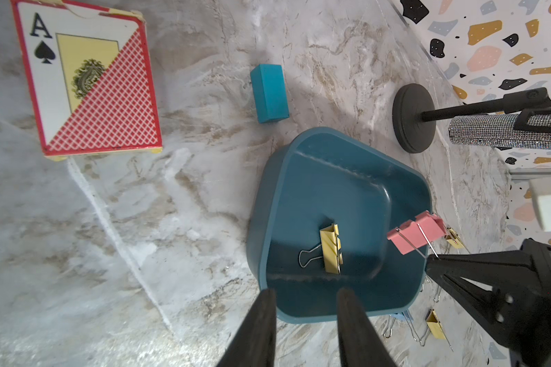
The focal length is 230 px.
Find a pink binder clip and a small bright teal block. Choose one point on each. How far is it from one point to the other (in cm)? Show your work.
Pink binder clip: at (415, 230), depth ≈ 20.8 cm
Small bright teal block: at (270, 94), depth ≈ 22.7 cm
Difference across the image ≈ 18.0 cm
Depth difference = 22.7 − 20.8 = 1.9 cm
Total distance = √(difference across the image² + depth difference²) = √(18.0² + 1.9²) = 18.1 cm
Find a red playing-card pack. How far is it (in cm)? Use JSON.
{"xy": [88, 73], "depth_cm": 15.6}
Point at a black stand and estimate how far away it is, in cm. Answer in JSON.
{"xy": [413, 116], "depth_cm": 38.5}
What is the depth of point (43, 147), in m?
0.144
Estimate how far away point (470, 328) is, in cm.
54.4
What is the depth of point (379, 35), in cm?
36.5
